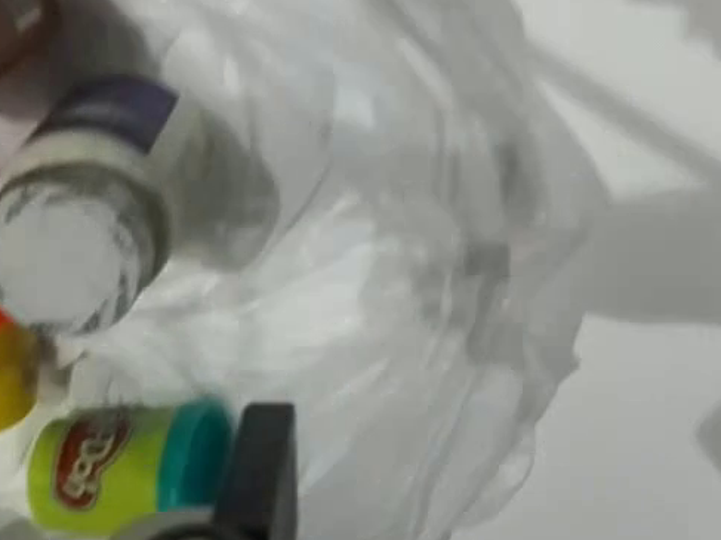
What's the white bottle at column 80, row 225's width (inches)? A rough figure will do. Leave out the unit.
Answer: 2
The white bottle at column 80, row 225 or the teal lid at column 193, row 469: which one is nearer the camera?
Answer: white bottle
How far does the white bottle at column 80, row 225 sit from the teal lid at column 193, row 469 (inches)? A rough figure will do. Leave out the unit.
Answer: 4
